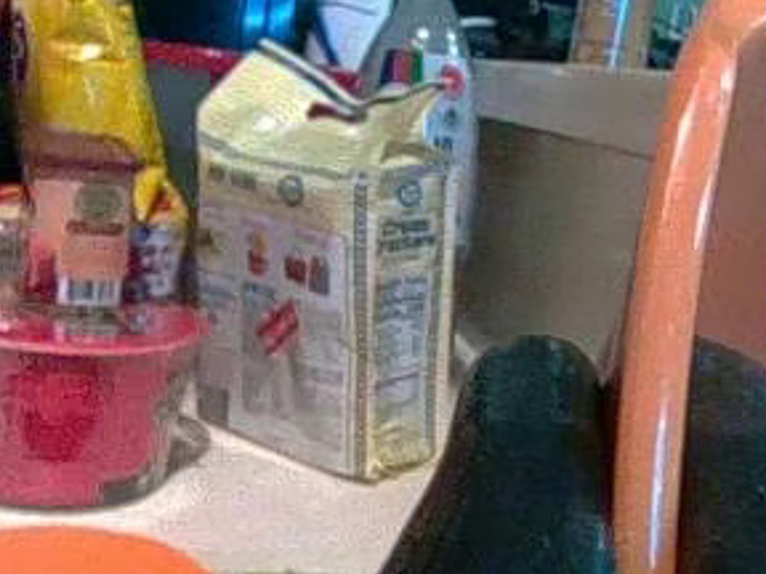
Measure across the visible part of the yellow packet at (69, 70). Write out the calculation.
Physical size: about 6.8 cm
Endpoints: (16, 85), (142, 52)
Size in pixels = sqrt((142 - 16)^2 + (85 - 52)^2) = 130 px
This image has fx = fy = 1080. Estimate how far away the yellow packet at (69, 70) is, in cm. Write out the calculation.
Distance = focal length * physical size / size in pixels = 1080 * 6.8 / 130 = 56.5 cm
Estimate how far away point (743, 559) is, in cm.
6.3
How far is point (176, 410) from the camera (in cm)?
51.4
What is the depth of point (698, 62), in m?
0.089
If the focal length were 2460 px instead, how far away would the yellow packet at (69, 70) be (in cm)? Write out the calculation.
Distance = focal length * physical size / size in pixels = 2460 * 6.8 / 130 = 128.7 cm
